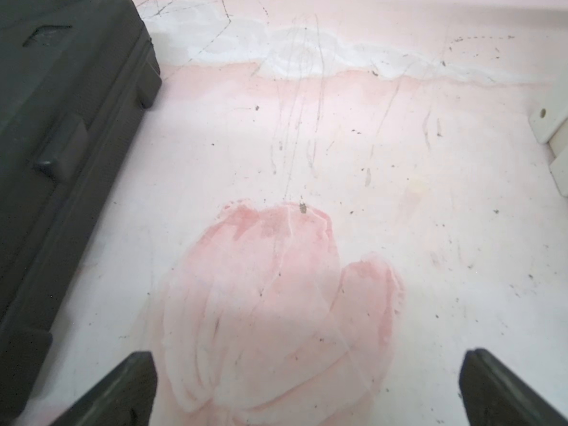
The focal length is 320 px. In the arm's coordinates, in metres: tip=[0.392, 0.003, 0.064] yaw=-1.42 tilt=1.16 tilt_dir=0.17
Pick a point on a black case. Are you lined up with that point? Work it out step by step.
Black case: at (5, 86)
Spot straight below the gripper: (312, 398)
Gap right in the image ≈ -0.137 m
Gap up in the image ≈ 0.103 m
Image right, in the arm's axes = (cos(yaw), sin(yaw)) = (cos(-1.42), sin(-1.42)) = (0.150, -0.989)
Image up, in the arm's axes = (-sin(yaw), cos(yaw)) = (0.989, 0.150)
Move = gap right · image right + gap up · image up = -0.137 · (0.150, -0.989) + 0.103 · (0.989, 0.150) = (0.081, 0.151) m
Goal = tip + move = (0.392, 0.003) + (0.081, 0.151) = (0.473, 0.154) m
Distance to move = √(0.081² + 0.151²) = 0.171 m
Lined up (within 0.02 m)? 0.171 ≥ 0.02, so no
